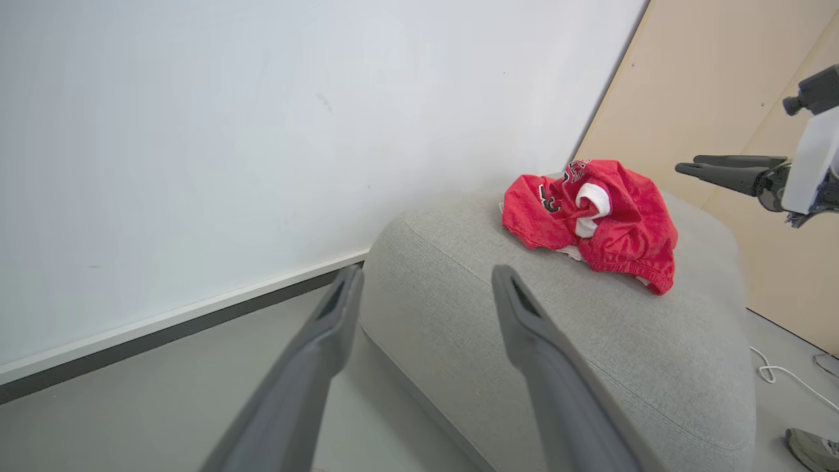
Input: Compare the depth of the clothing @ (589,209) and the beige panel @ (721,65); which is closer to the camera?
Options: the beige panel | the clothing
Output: the clothing
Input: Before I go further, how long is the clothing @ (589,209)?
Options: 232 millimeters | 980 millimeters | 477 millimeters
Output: 232 millimeters
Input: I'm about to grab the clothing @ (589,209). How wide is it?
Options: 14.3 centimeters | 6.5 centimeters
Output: 14.3 centimeters
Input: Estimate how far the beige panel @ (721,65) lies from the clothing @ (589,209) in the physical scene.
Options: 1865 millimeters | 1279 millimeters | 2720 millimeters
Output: 1279 millimeters
